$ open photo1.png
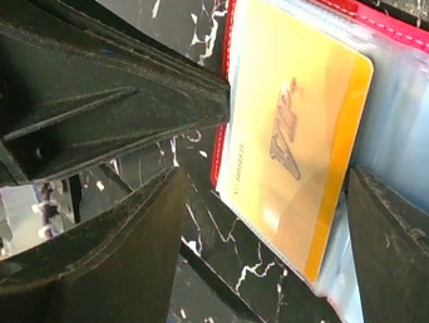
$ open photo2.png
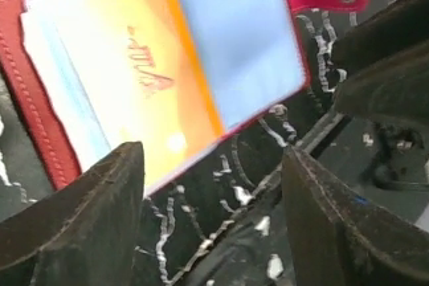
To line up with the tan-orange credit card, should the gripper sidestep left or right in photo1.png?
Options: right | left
right
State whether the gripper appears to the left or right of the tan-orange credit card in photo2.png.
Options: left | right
right
